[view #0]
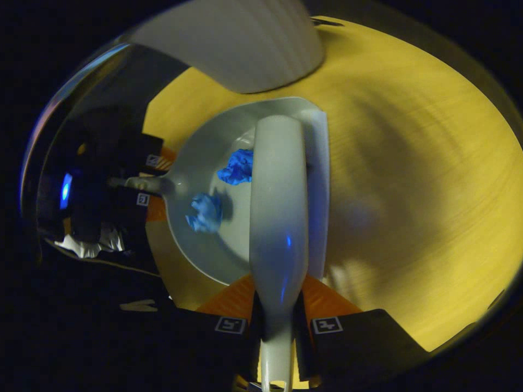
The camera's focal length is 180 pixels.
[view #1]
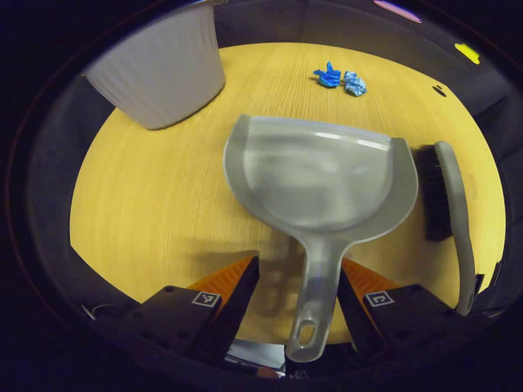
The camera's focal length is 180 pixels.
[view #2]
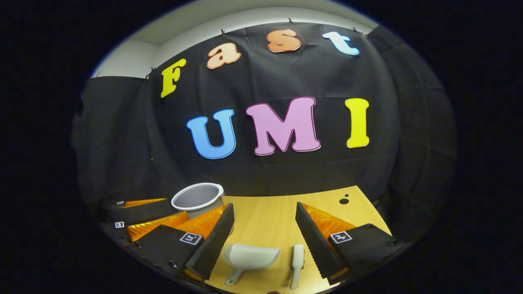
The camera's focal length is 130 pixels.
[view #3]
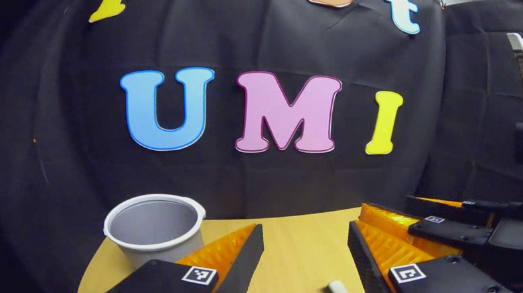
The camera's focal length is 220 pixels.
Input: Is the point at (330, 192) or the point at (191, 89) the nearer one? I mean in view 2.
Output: The point at (191, 89) is nearer.
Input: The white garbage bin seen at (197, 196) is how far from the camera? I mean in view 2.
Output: It's 515 mm away.
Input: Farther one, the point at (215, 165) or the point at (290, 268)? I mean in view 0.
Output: Farther: the point at (215, 165)
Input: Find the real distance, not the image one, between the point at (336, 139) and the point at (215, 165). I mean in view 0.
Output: They're about 121 mm apart.
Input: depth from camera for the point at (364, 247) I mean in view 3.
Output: Its depth is about 93 mm.
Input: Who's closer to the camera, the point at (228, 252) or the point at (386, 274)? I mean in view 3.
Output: the point at (386, 274)
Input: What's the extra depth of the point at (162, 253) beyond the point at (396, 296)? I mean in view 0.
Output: Looks like 163 mm.
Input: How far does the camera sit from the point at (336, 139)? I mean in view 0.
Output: I'd say 120 mm.
